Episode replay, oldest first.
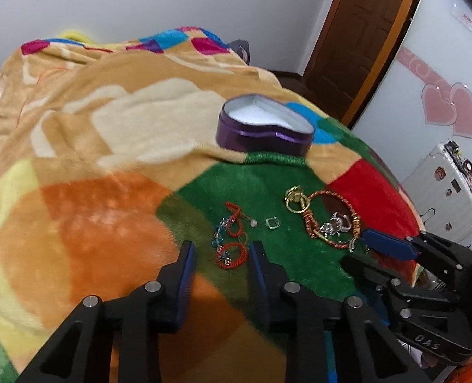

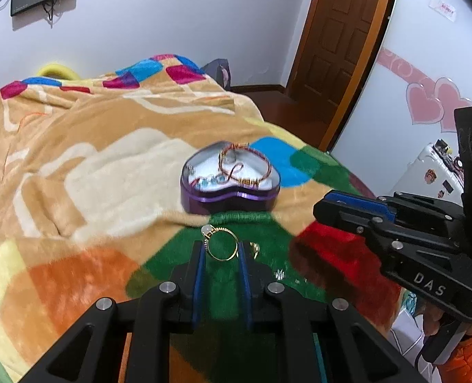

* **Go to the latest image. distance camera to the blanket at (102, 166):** 22.7 centimetres
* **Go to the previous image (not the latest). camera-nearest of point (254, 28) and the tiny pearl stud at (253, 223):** The tiny pearl stud at (253, 223)
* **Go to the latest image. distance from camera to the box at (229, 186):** 19.3 centimetres
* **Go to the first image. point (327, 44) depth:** 149.7 centimetres
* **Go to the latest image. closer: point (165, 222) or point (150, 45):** Point (165, 222)
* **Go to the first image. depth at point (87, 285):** 7.4 centimetres
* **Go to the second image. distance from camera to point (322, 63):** 154.1 centimetres
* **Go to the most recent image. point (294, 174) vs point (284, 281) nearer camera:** Point (284, 281)
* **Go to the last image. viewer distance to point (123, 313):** 6.3 centimetres
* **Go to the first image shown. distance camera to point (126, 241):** 10.0 centimetres
